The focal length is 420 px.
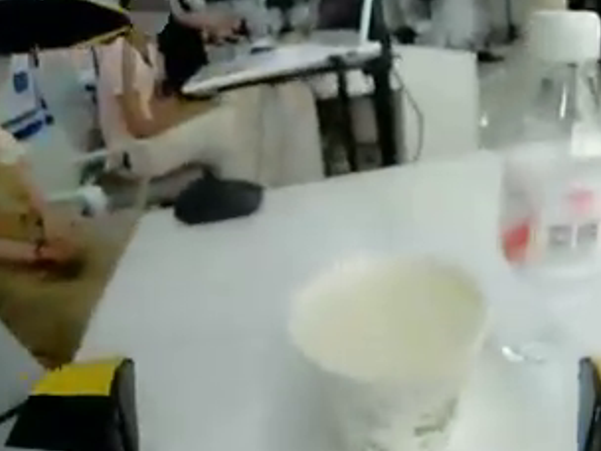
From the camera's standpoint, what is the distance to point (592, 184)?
0.456 feet

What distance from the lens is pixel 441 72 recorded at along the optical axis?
176.6 cm

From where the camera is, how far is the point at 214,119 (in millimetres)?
1522

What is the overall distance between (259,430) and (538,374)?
146 millimetres

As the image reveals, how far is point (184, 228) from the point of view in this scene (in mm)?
426

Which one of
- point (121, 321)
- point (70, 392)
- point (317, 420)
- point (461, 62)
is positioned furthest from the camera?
point (461, 62)

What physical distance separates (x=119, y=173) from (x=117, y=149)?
0.09 metres

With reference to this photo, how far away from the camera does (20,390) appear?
205 millimetres

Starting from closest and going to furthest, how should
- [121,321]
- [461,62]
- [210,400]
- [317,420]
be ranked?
1. [317,420]
2. [210,400]
3. [121,321]
4. [461,62]

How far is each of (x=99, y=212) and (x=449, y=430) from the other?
109.2 cm

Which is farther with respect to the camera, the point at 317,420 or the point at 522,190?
the point at 317,420

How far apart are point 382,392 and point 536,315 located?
16.0 cm

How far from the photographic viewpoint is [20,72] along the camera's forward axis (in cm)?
178.4

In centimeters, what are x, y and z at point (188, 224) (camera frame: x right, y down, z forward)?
(-11.8, 0.0, 43.3)

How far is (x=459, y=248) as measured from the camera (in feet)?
1.03

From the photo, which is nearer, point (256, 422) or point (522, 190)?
point (522, 190)

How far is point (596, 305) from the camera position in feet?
0.71

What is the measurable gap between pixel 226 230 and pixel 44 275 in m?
0.58

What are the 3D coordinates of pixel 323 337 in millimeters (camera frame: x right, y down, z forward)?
(7, 38, 139)

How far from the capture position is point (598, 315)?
0.21 metres

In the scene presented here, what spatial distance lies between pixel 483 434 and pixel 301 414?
0.09m

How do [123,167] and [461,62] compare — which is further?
[461,62]

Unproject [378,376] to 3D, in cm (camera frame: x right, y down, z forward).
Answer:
(2.2, 4.6, 11.9)
